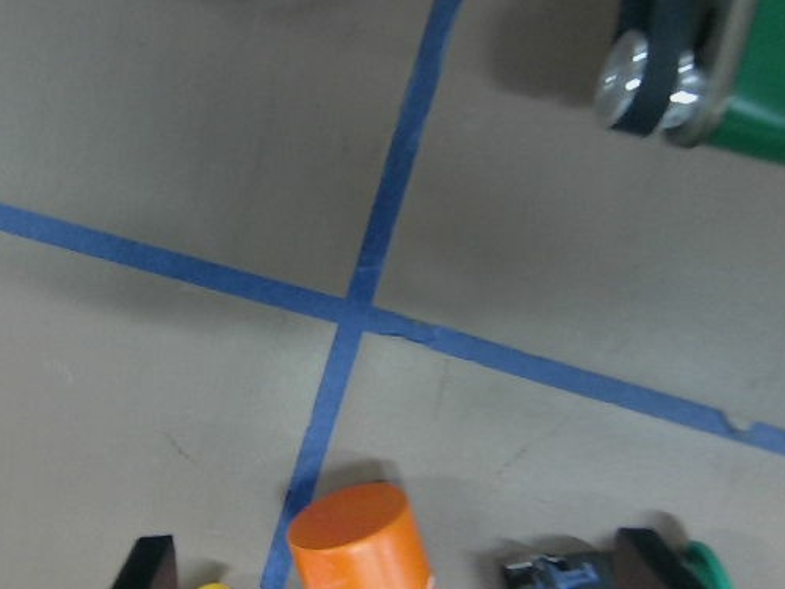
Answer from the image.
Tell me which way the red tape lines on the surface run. The tape is blue, not red; its lines cross.
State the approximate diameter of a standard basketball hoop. A standard basketball hoop is about 46 centimetres (18 inches) across.
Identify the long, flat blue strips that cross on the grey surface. Strips of blue tape
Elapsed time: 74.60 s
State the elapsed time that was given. The elapsed time given is 74.60 s.
How far apart are the fingertips and the plain orange cylinder seen at (368,578)? 0.093 m
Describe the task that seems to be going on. A robot or hand-held gripper seems to be moving in to pick up one of the small objects on a taped surface.
